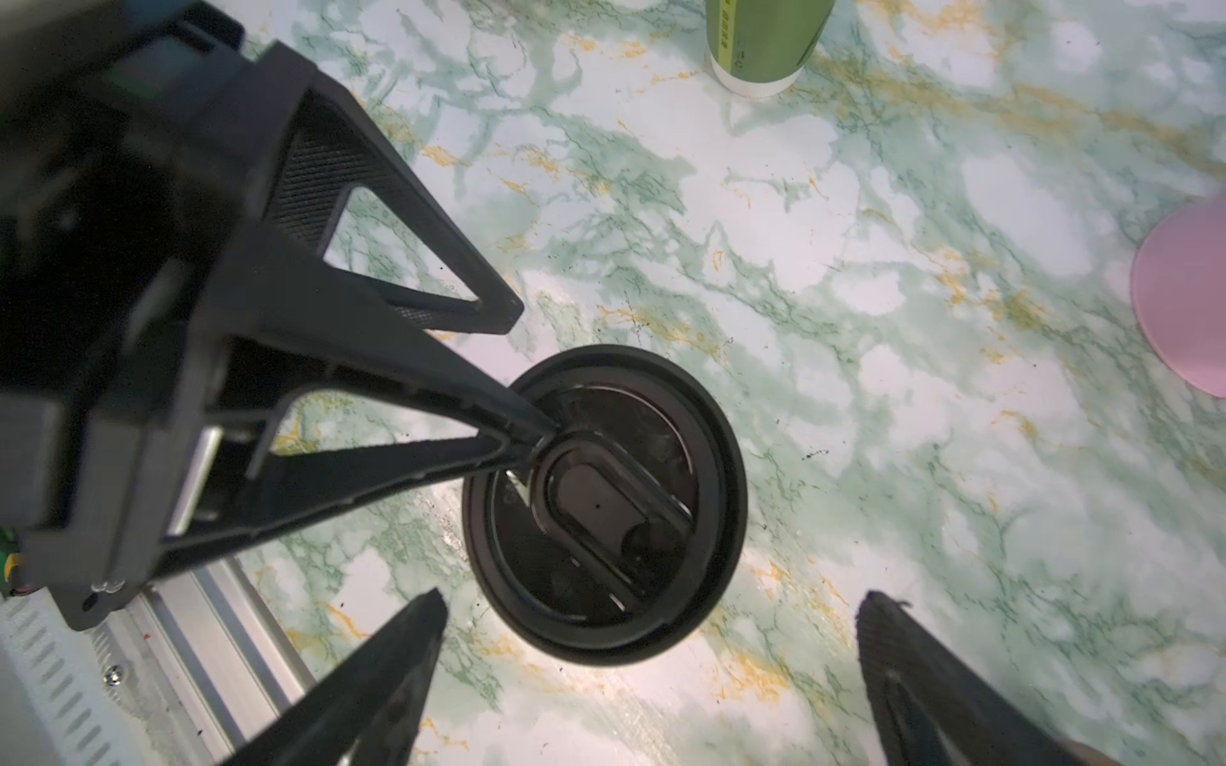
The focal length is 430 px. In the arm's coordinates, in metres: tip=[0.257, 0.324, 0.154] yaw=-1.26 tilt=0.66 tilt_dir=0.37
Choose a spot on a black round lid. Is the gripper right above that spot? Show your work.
Black round lid: pixel (602, 533)
Going straight down, the gripper lands at: (642, 591)
Gap right in the image ≈ -0.011 m
Gap up in the image ≈ 0.014 m
Image right, in the arm's axes = (cos(yaw), sin(yaw)) = (cos(-1.26), sin(-1.26)) = (0.306, -0.952)
Image up, in the arm's axes = (-sin(yaw), cos(yaw)) = (0.952, 0.306)
Move = gap right × image right + gap up × image up = -0.011 × (0.306, -0.952) + 0.014 × (0.952, 0.306) = (0.010, 0.015) m
Target = tip + move = (0.257, 0.324) + (0.010, 0.015) = (0.267, 0.339) m
Length of the move = √(0.010² + 0.015²) = 0.018 m
Lined up (within 0.02 m)? 0.018 < 0.02, so yes
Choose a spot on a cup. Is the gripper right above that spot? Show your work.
Cup: pixel (760, 33)
Going straight down, the gripper lands at: (642, 591)
Gap right in the image ≈ 0.057 m
Gap up in the image ≈ 0.238 m
Image right, in the arm's axes = (cos(yaw), sin(yaw)) = (cos(-1.26), sin(-1.26)) = (0.306, -0.952)
Image up, in the arm's axes = (-sin(yaw), cos(yaw)) = (0.952, 0.306)
Move = gap right × image right + gap up × image up = 0.057 × (0.306, -0.952) + 0.238 × (0.952, 0.306) = (0.244, 0.019) m
Target = tip + move = (0.257, 0.324) + (0.244, 0.019) = (0.501, 0.343) m
Length of the move = √(0.244² + 0.019²) = 0.245 m
Lined up (within 0.02 m)? 0.245 ≥ 0.02, so no
